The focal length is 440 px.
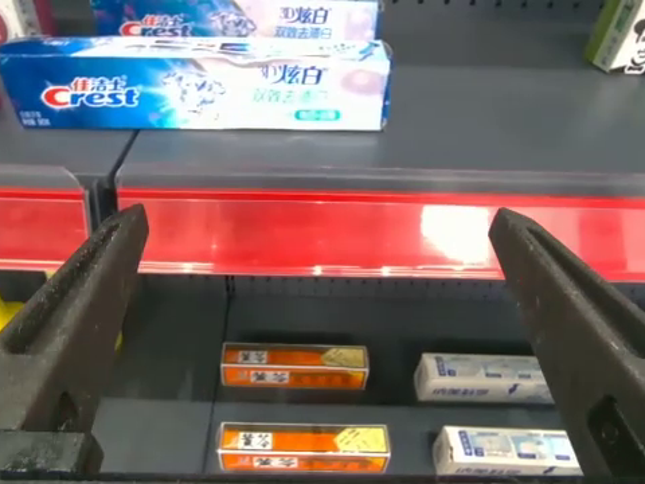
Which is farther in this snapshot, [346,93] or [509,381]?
[509,381]

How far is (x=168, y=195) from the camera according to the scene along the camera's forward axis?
185 mm

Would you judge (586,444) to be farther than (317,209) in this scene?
No

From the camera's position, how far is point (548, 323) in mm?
104

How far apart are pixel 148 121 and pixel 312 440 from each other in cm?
36.4

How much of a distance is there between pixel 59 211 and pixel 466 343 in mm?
535

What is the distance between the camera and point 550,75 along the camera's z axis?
323mm

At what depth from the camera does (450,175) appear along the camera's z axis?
20.7 cm

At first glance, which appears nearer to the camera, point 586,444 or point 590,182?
point 586,444

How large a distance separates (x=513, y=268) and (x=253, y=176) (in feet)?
0.363

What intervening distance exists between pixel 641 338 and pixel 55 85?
0.229 meters

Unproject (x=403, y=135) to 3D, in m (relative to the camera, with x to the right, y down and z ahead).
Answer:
(0.041, -0.055, 0.233)

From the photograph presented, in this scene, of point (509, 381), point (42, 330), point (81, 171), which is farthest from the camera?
point (509, 381)

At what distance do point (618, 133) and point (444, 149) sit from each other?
115 mm

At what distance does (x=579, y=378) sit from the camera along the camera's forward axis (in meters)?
0.092

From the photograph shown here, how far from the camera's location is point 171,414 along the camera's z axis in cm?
49.0

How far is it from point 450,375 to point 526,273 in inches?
16.98

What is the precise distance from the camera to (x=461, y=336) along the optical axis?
0.603 m

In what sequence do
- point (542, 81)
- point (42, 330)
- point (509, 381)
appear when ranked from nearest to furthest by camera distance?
1. point (42, 330)
2. point (542, 81)
3. point (509, 381)

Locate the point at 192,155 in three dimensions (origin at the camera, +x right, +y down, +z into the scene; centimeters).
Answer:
(-5.9, -3.9, 19.4)

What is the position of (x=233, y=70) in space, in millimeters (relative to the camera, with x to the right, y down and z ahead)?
(-41, -79, 200)

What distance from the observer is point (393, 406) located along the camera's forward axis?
0.529m

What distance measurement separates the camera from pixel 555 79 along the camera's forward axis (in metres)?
0.319
